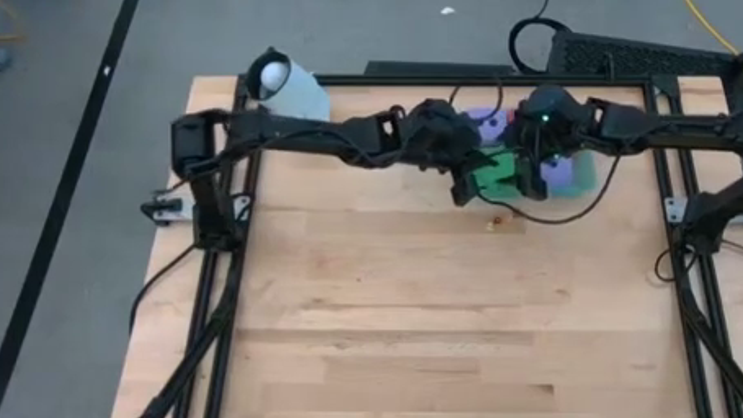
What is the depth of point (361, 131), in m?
0.80
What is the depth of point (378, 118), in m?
0.83
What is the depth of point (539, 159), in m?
0.90
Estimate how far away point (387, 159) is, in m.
0.81
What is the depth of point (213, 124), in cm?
73.3
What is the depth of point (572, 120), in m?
0.82
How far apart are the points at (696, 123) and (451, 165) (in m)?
0.39
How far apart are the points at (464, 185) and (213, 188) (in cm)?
39.3
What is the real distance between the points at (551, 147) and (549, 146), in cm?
0.4
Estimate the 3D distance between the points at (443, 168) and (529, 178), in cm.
15.0
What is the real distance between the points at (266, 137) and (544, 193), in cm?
46.5
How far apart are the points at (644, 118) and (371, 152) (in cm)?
41.1
